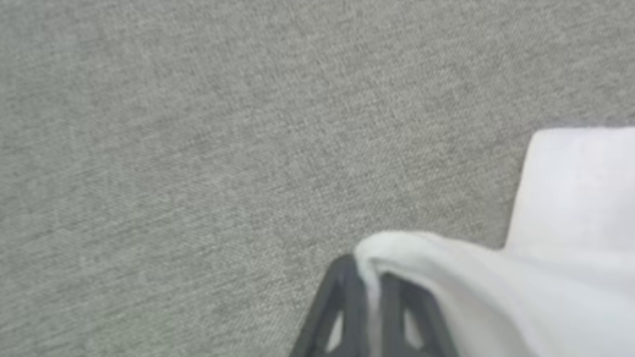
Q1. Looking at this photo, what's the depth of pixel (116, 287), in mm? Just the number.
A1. 150

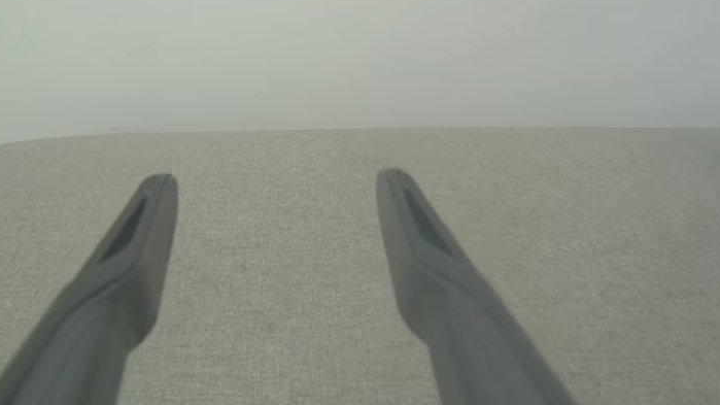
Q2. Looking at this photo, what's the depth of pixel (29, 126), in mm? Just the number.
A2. 669

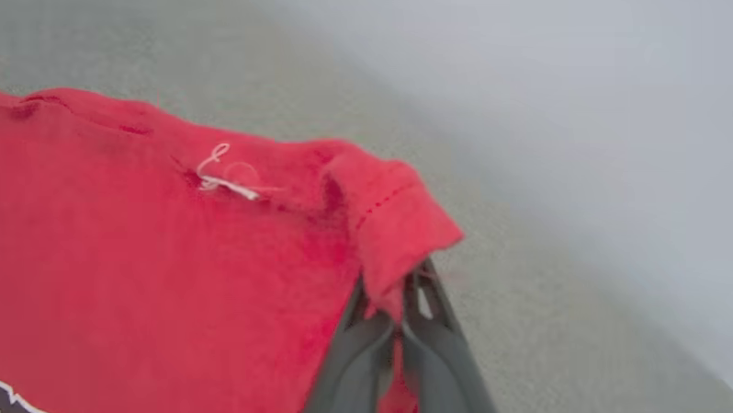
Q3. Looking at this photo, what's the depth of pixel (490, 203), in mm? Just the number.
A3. 392

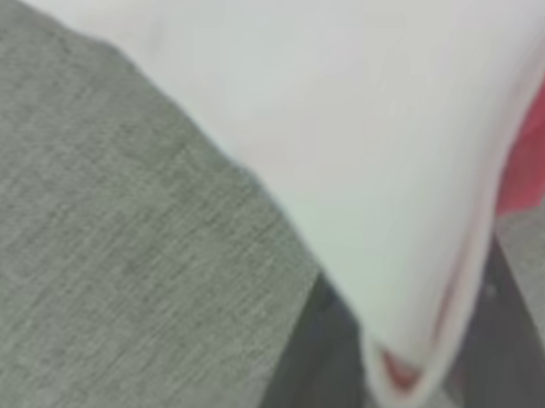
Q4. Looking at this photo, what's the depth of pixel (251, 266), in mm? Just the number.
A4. 135

